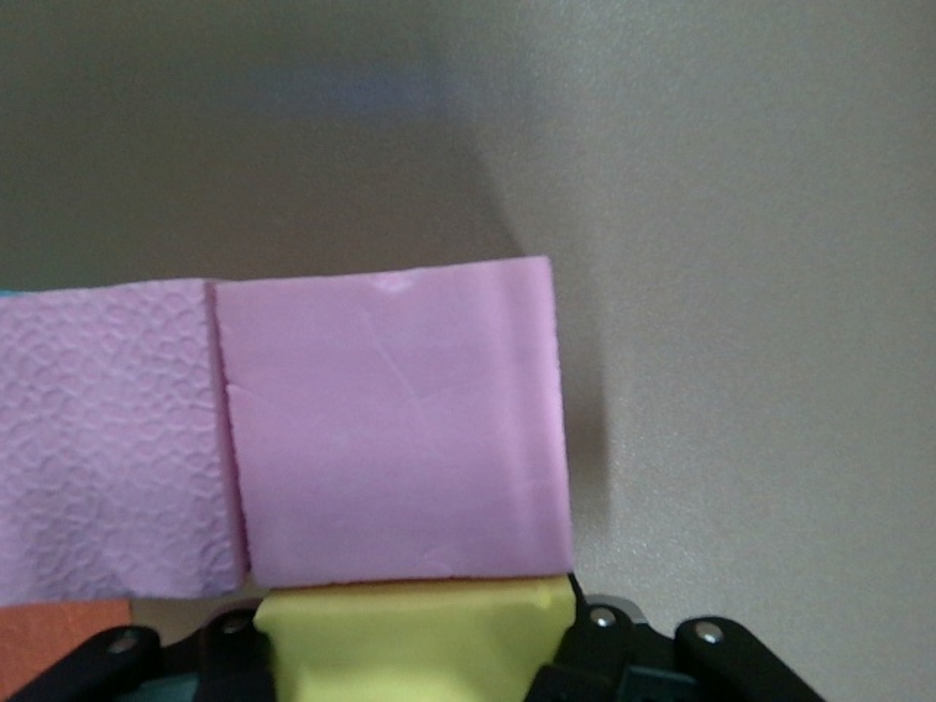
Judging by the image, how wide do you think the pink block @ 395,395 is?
Best guess: 61 mm.
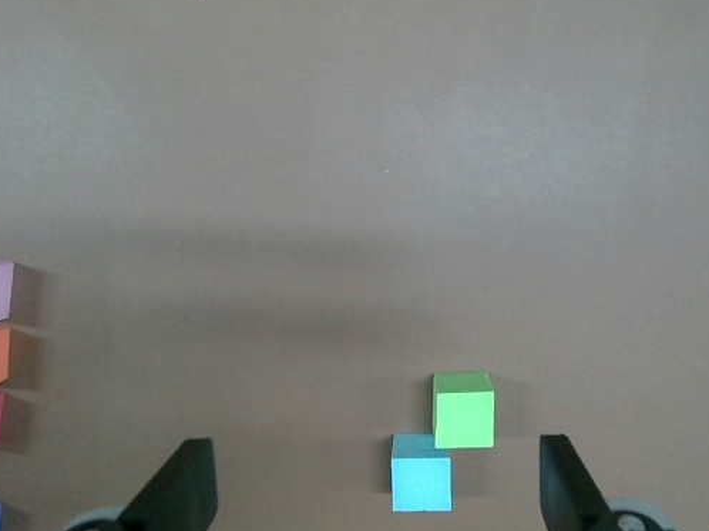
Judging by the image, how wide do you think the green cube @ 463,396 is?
Best guess: 61 mm.
